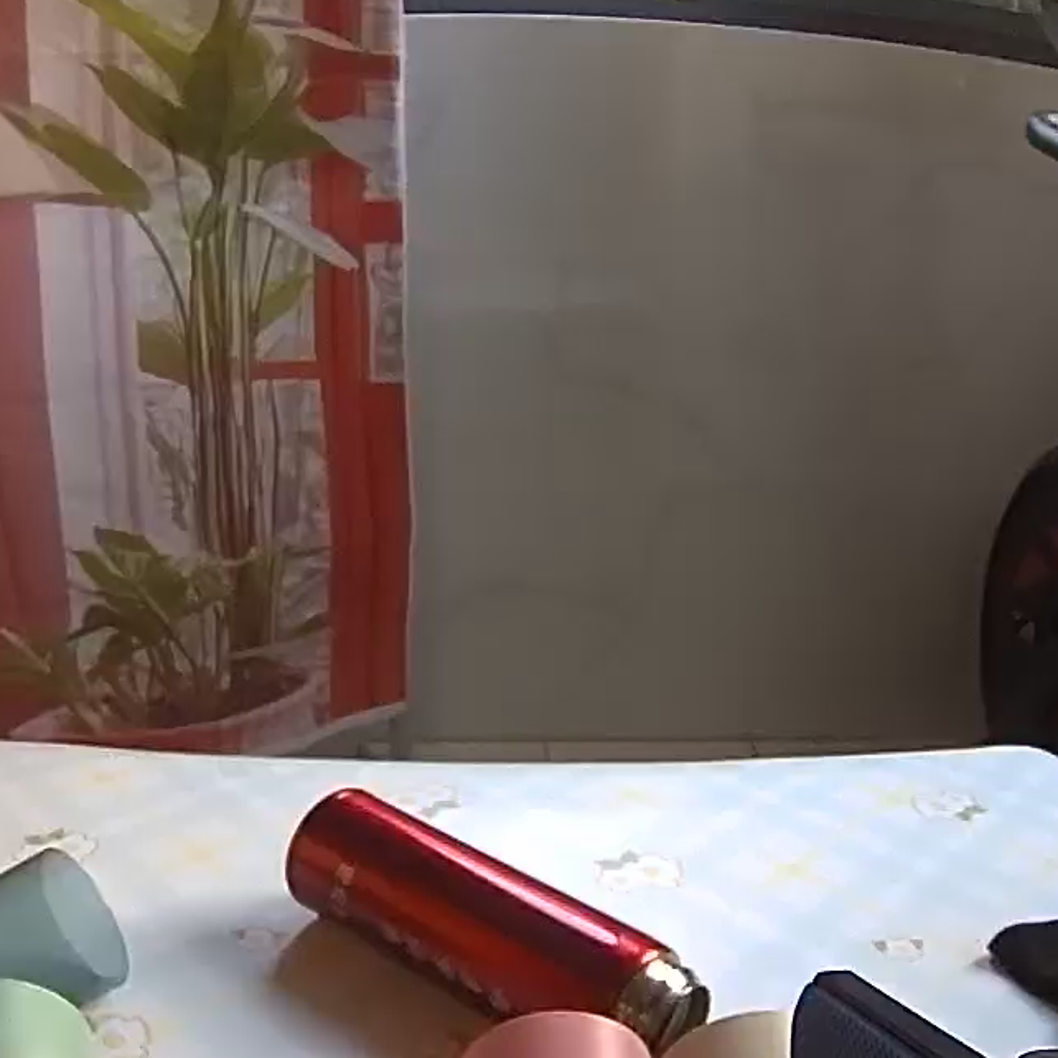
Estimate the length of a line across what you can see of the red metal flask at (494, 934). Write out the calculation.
True size ≈ 5.8 cm
Edge pixels: (463, 997), (525, 873)
Apparent size = √((525 − 463)² + (997 − 873)²) = 139 px
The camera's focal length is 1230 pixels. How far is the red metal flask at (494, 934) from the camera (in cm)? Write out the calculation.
Distance = focal length × true size / apparent size = 1230 × 5.8 / 139 = 51.3 cm
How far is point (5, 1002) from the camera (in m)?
0.425
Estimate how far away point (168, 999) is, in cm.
53.5
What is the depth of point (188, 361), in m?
1.145
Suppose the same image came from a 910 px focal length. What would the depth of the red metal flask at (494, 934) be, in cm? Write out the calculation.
Distance = focal length × true size / apparent size = 910 × 5.8 / 139 = 38.0 cm
